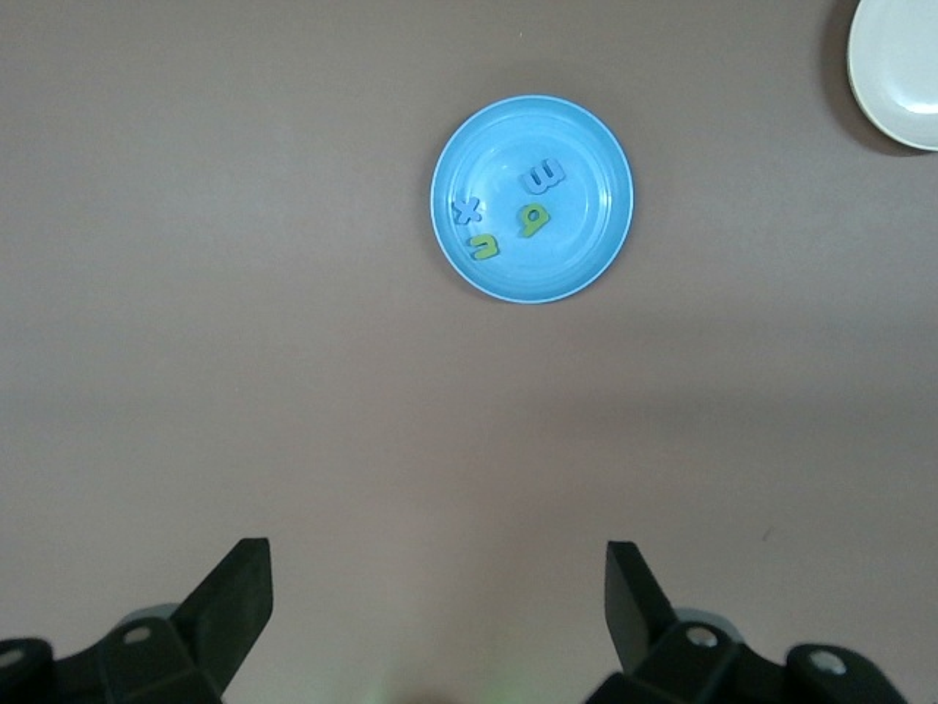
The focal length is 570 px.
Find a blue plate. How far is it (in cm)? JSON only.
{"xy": [532, 197], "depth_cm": 57.4}
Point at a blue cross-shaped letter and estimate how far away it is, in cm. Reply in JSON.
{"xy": [466, 213], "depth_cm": 57.6}
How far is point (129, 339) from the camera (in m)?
0.614
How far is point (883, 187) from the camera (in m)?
0.575
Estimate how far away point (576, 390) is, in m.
0.617
